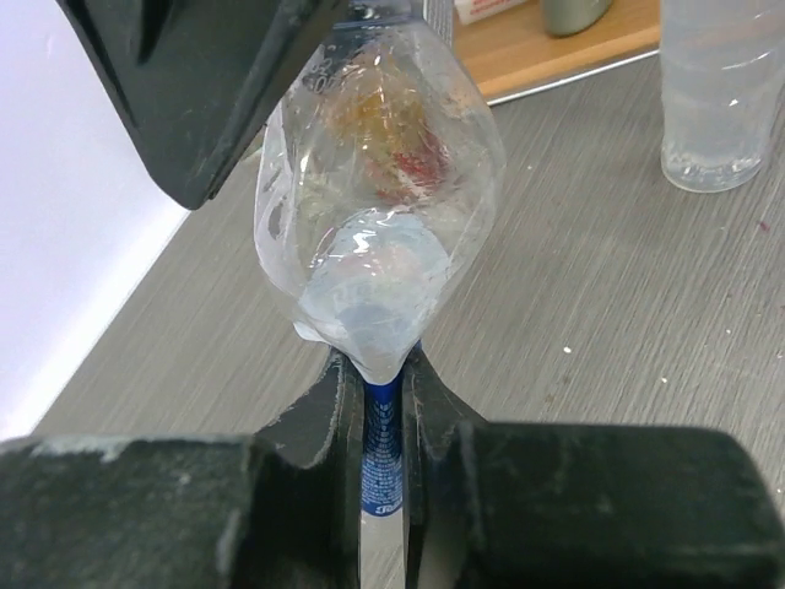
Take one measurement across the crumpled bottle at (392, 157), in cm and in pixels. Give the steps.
Physical span: about 6.7 cm
Edges: (286, 313), (458, 63)
Span in the image = sqrt((458 - 286)^2 + (313 - 63)^2) = 303 px
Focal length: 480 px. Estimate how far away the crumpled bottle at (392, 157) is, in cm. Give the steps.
Depth = focal length * physical span / span in the image = 480 * 6.7 / 303 = 10.6 cm
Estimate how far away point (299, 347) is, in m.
0.443
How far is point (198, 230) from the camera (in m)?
0.602
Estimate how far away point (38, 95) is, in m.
0.510
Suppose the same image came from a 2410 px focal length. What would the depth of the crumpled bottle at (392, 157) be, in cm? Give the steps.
Depth = focal length * physical span / span in the image = 2410 * 6.7 / 303 = 53.3 cm
